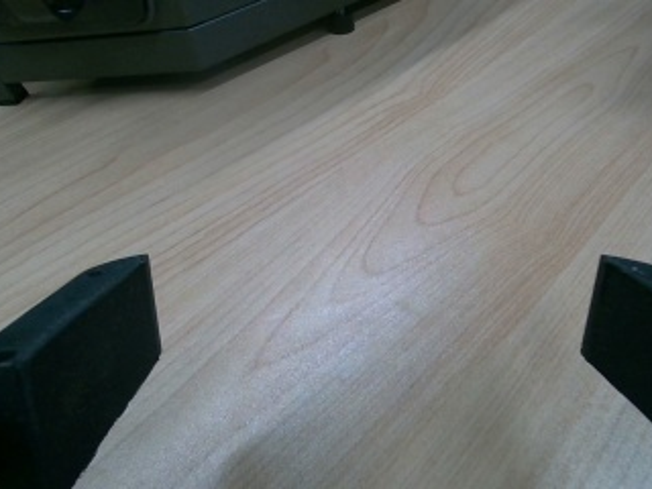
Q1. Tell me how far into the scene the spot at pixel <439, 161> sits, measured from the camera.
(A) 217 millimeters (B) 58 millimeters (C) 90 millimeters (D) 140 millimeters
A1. D

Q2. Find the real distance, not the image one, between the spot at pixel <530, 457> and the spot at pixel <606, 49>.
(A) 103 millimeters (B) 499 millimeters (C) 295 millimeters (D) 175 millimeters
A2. D

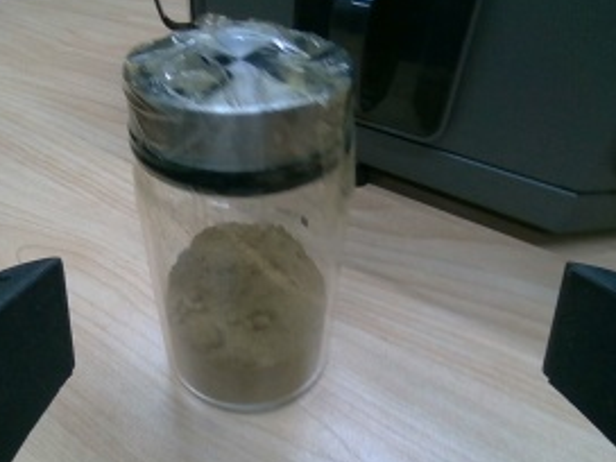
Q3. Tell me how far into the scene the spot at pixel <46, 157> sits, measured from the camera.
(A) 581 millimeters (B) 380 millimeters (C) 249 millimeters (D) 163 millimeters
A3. C

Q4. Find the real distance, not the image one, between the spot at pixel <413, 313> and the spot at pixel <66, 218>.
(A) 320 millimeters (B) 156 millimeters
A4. B

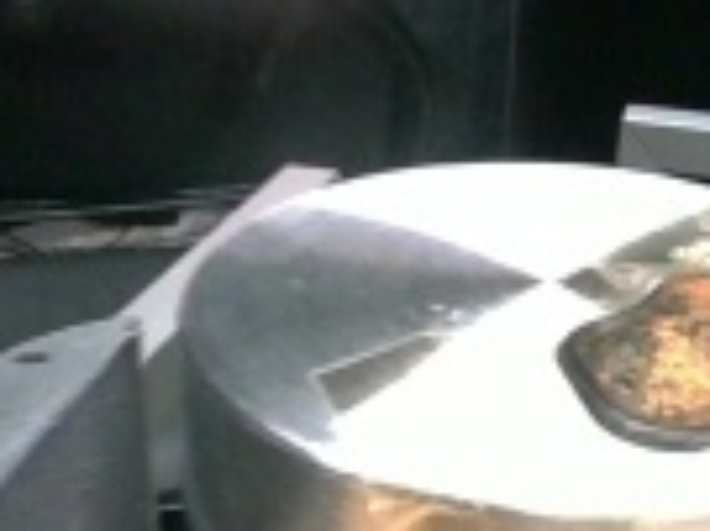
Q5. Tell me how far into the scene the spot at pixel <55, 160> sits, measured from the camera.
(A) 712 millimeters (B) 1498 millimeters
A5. A

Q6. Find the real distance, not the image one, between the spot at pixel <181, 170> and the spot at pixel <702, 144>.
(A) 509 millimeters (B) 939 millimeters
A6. A

